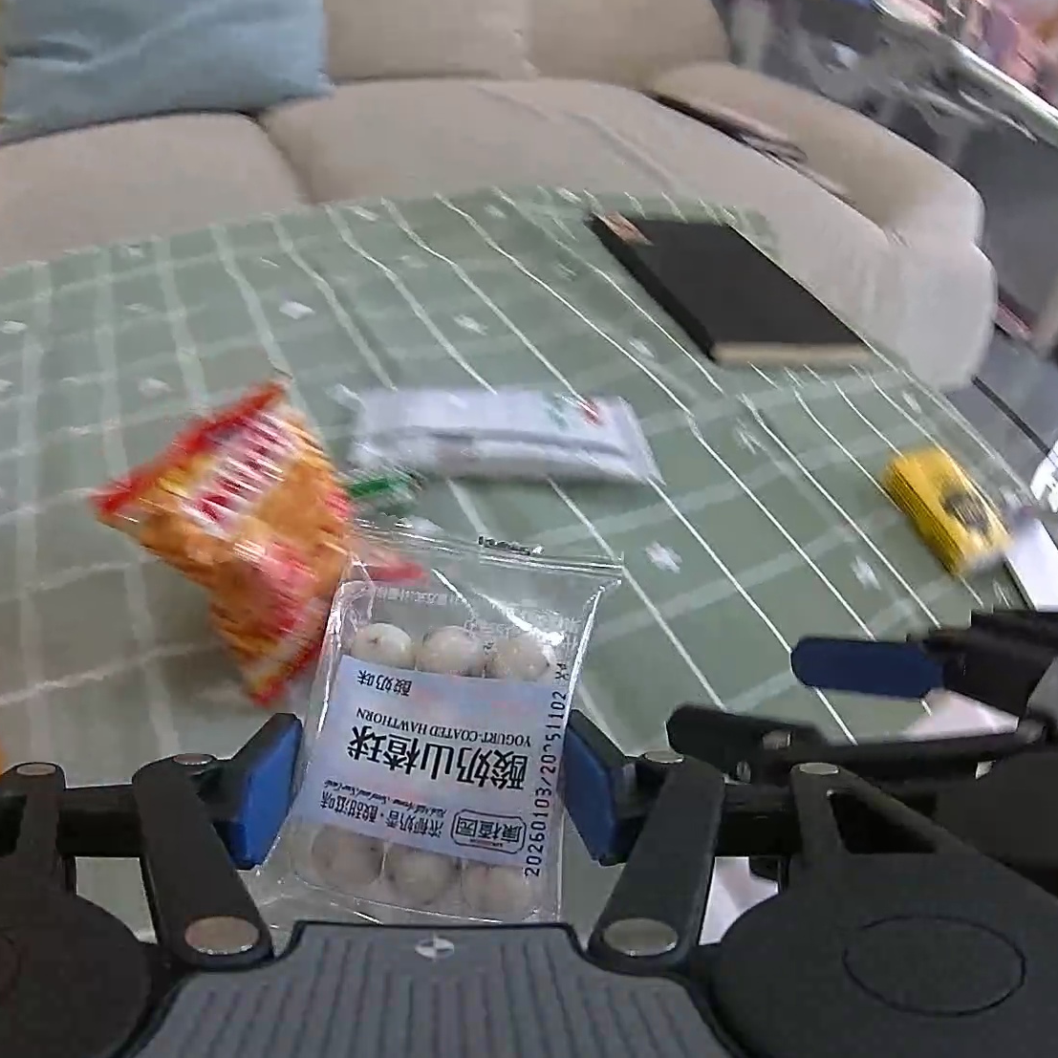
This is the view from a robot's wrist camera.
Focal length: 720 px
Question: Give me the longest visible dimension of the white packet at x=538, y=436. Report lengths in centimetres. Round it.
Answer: 14

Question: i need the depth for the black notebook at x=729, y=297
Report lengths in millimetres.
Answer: 450

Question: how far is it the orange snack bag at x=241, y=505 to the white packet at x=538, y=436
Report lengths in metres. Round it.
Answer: 0.15

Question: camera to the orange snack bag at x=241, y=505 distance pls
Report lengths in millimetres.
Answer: 232

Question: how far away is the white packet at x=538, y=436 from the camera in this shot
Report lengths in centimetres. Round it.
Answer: 33

